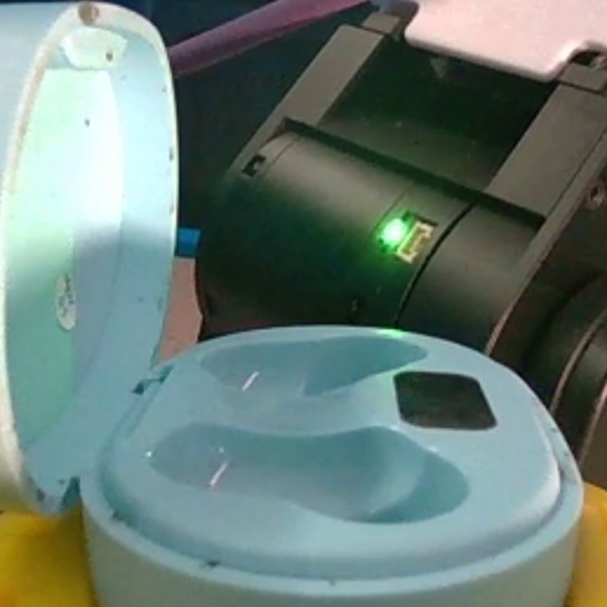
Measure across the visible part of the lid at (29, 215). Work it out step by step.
True size ≈ 4.1 cm
Edge pixels: (7, 509), (45, 5)
Size in pixels = √((45 - 7)² + (509 - 5)²) = 505 px
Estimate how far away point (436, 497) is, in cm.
7.2
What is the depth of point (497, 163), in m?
0.15
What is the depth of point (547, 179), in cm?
14.3
